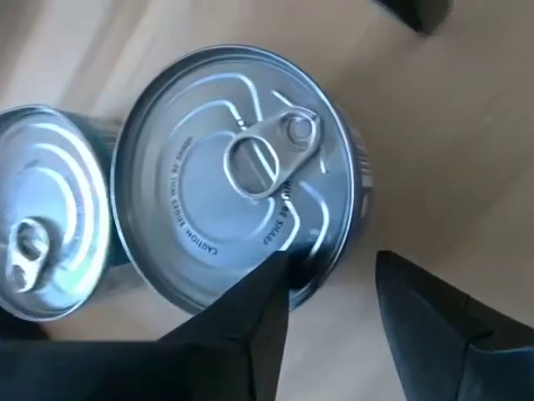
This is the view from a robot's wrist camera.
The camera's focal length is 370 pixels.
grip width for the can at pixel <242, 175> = 3.0 inches
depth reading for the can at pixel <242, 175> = 4.0 inches
